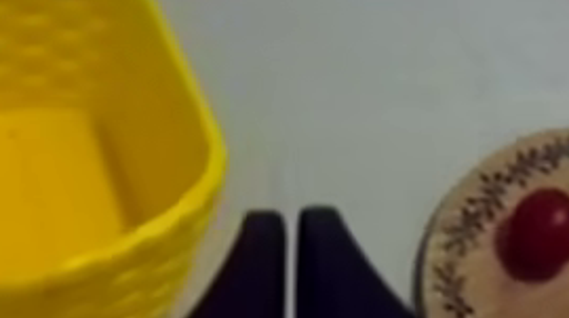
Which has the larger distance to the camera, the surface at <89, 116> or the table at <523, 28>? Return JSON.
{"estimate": "table at <523, 28>"}
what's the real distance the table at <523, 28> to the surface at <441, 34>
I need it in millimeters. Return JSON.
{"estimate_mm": 79}
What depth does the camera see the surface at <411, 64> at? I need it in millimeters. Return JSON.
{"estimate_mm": 645}
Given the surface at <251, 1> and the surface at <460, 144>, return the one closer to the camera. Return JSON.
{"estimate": "surface at <460, 144>"}
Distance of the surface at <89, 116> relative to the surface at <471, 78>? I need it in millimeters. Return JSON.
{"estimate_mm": 297}
